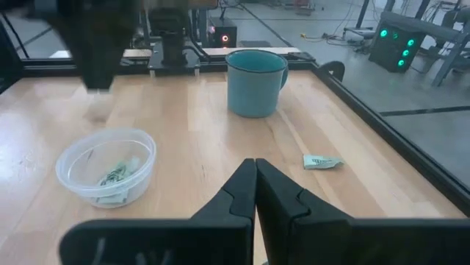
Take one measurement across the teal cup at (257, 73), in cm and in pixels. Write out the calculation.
True size ≈ 13.5 cm
Opposite edges: (257, 49), (257, 117)
Size in pixels = 117 − 49 = 68 px
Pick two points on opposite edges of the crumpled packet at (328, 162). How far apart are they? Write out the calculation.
True size ≈ 6.1 cm
Opposite edges: (303, 162), (343, 162)
Size in pixels = 343 − 303 = 40 px
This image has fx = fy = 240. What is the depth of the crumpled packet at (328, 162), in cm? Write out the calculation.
Distance = focal length × true size / size in pixels = 240 × 6.1 / 40 = 36.6 cm
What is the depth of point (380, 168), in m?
0.355
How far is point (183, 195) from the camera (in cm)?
30.2
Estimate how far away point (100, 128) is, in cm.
40.4
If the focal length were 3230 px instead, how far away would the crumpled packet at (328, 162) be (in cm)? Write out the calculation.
Distance = focal length × true size / size in pixels = 3230 × 6.1 / 40 = 492.6 cm
